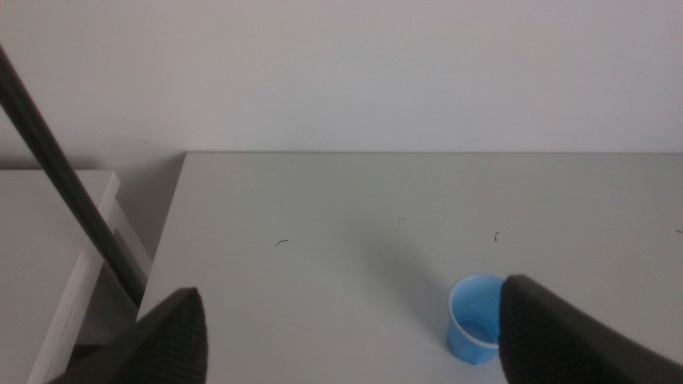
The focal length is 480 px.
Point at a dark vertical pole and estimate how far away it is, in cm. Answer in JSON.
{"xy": [19, 107], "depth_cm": 32.8}
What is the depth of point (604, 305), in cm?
51.9
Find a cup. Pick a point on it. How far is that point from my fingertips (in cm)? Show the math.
Where the fingertips would meet: pixel (361, 310), depth ≈ 11.9 cm
Cup: pixel (475, 291), depth ≈ 46.7 cm
Forward = object depth − fingertip depth = 46.7 − 11.9 = 34.8 cm
Right of the fingertips ≈ 12.0 cm
Down from the fingertips ≈ 6.6 cm
Distance = √(forward² + right² + down²) = √(34.8² + 12.0² + 6.6²) = 37.4 cm
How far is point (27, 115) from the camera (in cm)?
33.4
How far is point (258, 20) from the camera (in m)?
0.514
